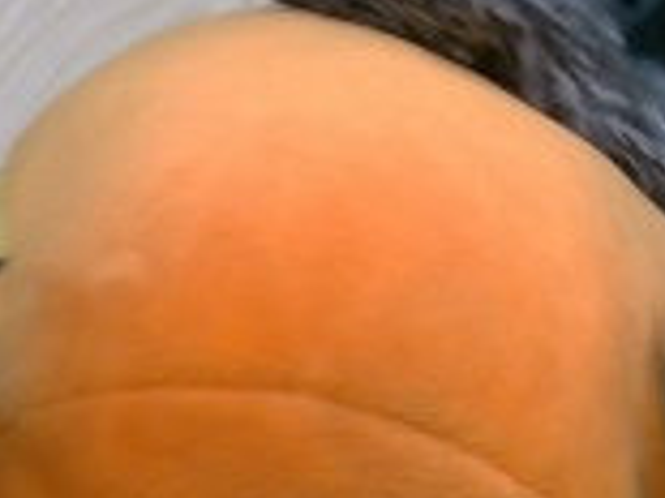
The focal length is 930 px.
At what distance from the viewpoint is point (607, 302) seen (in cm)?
9.3

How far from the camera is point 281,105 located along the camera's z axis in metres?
0.107

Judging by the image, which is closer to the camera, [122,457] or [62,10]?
[122,457]

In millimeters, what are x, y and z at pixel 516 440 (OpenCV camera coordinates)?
(18, 19, 96)

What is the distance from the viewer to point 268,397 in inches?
3.09

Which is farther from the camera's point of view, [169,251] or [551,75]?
[551,75]

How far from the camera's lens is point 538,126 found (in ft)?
0.389

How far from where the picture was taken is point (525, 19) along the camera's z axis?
0.428 feet

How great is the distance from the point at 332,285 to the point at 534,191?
0.036m

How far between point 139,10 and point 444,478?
25.4 cm

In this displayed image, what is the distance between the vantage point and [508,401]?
9.7cm

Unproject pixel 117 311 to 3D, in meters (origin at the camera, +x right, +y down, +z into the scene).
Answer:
(-0.020, 0.006, 0.083)

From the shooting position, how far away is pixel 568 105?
0.133 m

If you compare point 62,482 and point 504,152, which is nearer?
point 62,482

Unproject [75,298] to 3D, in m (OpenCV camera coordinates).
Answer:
(-0.025, 0.005, 0.089)

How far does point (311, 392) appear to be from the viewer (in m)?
0.079

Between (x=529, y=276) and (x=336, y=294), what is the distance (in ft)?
0.098

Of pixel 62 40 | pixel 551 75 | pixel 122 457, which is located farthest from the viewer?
pixel 62 40

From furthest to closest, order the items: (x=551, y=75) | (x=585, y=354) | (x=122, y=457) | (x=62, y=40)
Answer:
(x=62, y=40) → (x=551, y=75) → (x=585, y=354) → (x=122, y=457)

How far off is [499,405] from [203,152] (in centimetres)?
4.1

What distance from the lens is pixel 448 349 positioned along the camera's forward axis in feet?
0.291
